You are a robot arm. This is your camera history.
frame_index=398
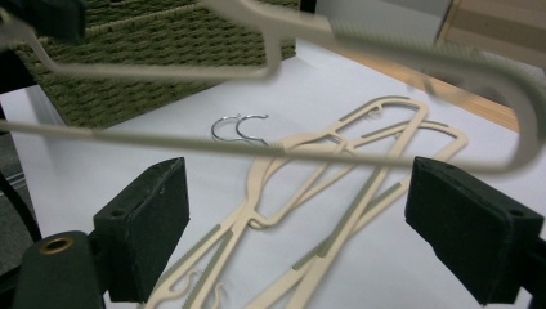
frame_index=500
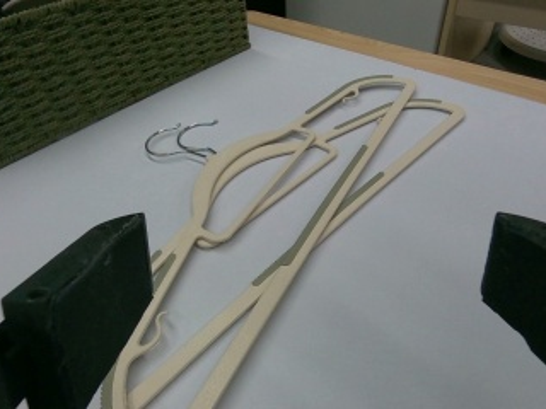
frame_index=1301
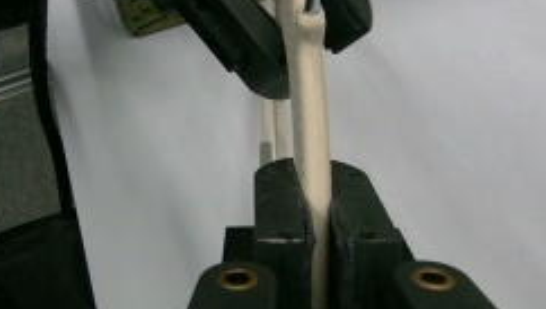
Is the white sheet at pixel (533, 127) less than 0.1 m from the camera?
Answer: No
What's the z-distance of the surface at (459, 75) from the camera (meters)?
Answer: Approx. 0.298 m
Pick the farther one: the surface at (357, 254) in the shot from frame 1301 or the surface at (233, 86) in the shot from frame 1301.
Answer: The surface at (233, 86) in the shot from frame 1301
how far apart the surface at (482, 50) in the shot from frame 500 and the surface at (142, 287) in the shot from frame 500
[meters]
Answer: Approx. 2.035 m
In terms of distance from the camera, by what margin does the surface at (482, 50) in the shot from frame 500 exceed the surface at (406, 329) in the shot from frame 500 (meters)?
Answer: Approx. 1.479 m
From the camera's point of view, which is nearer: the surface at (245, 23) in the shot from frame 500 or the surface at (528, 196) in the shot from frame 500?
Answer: The surface at (528, 196) in the shot from frame 500
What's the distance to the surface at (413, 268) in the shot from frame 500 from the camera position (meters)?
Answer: Approx. 0.244 m
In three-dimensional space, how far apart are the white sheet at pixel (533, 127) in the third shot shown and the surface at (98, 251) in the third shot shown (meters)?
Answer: Approx. 0.238 m
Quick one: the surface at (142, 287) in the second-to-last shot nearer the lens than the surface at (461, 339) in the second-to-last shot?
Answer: Yes
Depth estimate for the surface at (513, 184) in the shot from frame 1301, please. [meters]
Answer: Approx. 0.246 m
